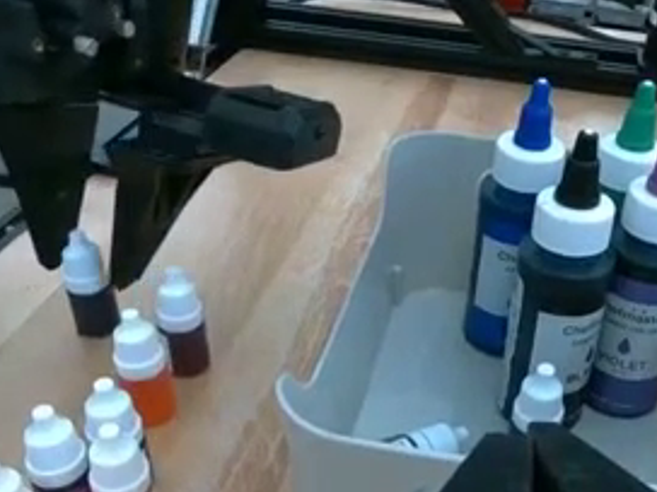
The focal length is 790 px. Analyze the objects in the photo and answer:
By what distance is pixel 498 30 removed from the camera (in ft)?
2.049

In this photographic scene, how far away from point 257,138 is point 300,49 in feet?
1.356

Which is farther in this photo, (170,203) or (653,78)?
(653,78)

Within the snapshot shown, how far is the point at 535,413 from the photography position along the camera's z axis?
0.261 meters

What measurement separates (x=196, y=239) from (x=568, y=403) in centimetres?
22.1

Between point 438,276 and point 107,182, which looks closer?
point 438,276

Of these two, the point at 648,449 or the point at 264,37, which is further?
the point at 264,37

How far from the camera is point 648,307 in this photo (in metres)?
0.271

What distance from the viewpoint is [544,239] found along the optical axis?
0.854 feet

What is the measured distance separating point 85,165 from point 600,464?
0.301 m

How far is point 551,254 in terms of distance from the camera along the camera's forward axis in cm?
26.3

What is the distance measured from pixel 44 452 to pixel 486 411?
6.34 inches

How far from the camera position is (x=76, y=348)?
0.353 meters

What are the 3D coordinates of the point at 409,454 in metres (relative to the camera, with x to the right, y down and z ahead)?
(0.020, 0.050, 0.185)

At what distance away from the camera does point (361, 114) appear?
0.572 m

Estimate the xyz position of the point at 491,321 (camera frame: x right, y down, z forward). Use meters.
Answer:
(0.070, 0.032, 0.329)

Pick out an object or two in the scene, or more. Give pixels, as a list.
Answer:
- grey tray (375, 423)

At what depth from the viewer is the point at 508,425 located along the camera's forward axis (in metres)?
0.302
